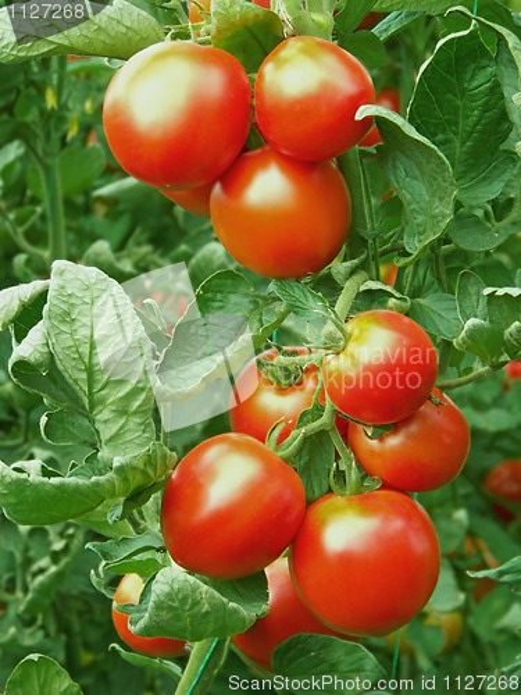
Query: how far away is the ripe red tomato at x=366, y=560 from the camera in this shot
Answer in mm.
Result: about 874 millimeters
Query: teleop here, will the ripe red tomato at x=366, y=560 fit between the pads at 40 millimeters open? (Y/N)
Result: N
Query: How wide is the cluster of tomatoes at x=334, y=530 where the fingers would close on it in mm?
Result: about 117 millimeters
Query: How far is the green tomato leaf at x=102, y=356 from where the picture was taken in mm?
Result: about 840 millimeters
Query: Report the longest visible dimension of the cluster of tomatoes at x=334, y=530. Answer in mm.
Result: about 171 millimeters
